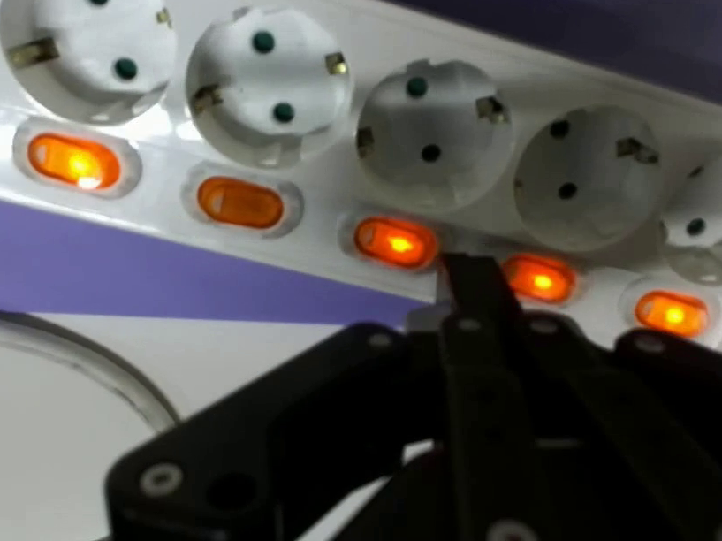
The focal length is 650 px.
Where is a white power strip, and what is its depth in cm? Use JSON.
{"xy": [494, 124], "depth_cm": 17.0}
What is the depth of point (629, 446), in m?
0.087
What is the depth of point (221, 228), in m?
0.170
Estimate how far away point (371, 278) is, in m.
0.179
